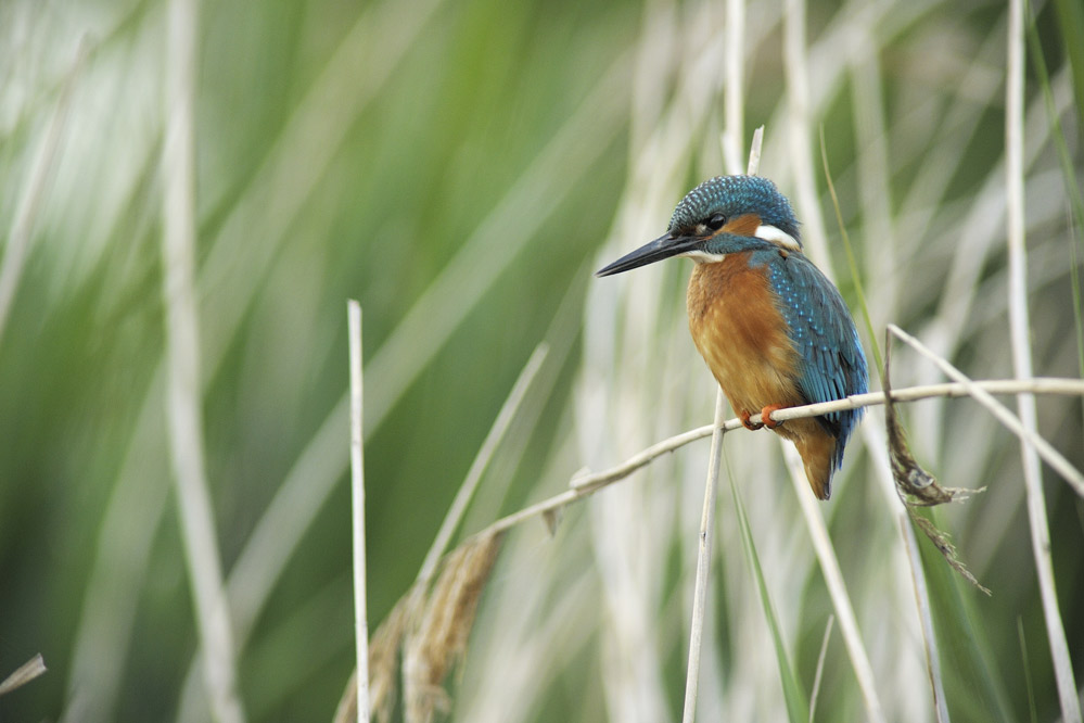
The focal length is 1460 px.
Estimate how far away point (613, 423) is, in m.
0.743
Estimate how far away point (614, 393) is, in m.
0.758
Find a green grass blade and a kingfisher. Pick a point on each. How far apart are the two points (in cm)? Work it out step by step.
Green grass blade: at (773, 620), depth ≈ 49.5 cm
Kingfisher: at (765, 315), depth ≈ 59.8 cm
Difference in the image plane ≈ 10.8 cm
Depth difference = 59.8 − 49.5 = 10.3 cm
Straight-line distance = √(difference in the image plane² + depth difference²) = √(10.8² + 10.3²) = 14.9 cm
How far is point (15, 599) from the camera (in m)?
0.734
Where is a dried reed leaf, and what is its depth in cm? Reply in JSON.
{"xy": [920, 482], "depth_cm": 47.9}
